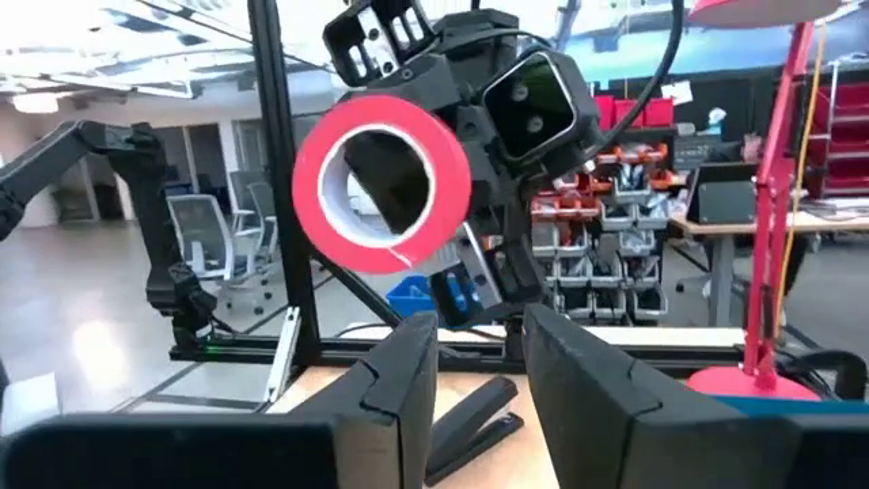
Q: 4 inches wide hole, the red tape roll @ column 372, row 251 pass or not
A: Yes.
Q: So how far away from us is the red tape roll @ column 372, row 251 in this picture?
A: Estimated at 15.9 centimeters.
